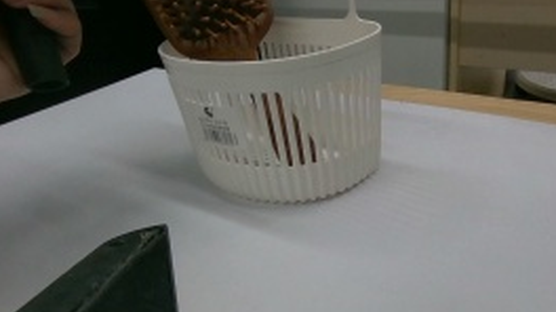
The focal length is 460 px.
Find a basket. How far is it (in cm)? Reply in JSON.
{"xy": [304, 129], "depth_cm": 28.8}
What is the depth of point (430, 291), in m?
0.237
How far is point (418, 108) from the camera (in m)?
0.447
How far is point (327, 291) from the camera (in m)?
0.245
